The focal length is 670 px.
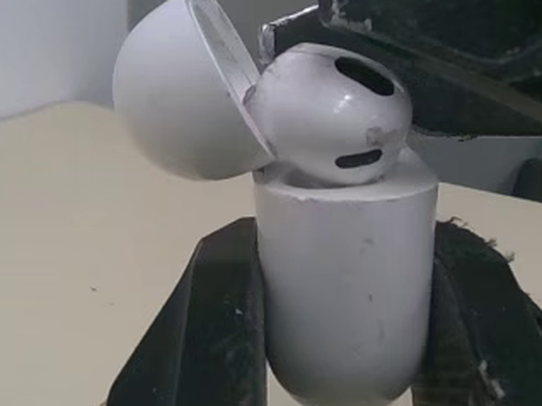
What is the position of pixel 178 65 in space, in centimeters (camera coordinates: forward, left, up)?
(6.8, 0.9, 1.4)

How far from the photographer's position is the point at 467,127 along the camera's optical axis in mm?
78

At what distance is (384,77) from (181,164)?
24mm

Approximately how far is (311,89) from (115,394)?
0.035m

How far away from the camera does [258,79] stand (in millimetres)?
77

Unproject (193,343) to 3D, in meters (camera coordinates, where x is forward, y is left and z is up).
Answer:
(0.066, 0.007, -0.014)

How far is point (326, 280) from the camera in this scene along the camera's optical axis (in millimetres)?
71

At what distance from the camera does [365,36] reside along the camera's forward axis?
0.213ft

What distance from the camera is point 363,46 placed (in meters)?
0.069

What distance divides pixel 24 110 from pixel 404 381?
2.365 ft

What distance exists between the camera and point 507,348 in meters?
0.064

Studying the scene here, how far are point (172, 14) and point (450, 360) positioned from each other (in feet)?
0.150

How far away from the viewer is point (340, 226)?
68mm

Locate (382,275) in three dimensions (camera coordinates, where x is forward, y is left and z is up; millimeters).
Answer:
(70, -12, -7)

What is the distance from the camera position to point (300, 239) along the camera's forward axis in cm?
7.1

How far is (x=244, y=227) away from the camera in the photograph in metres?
0.085
